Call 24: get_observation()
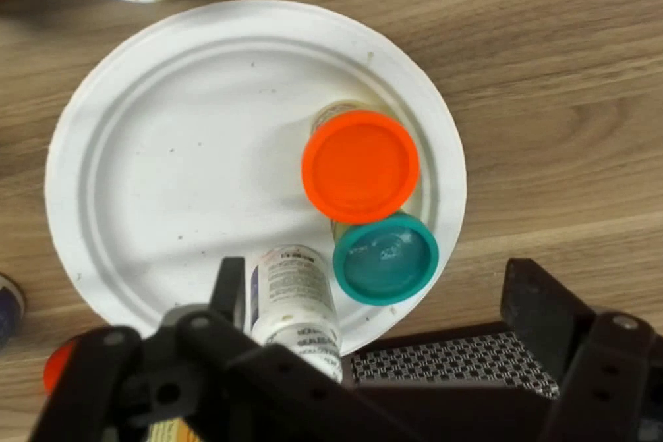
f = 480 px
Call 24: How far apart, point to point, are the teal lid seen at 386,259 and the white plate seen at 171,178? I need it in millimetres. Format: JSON {"result_mm": 120}
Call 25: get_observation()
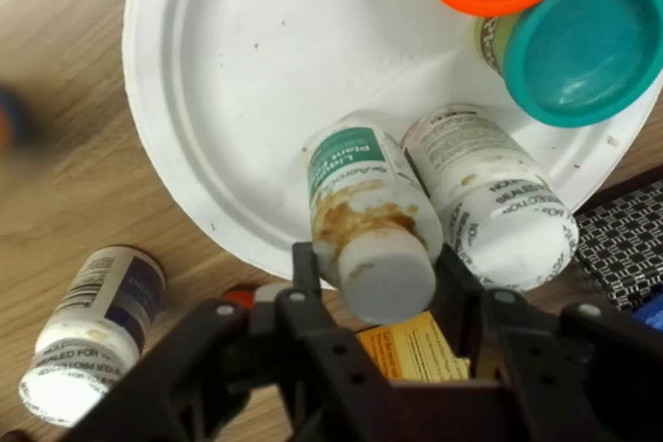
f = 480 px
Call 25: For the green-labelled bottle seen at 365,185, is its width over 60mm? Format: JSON {"result": false}
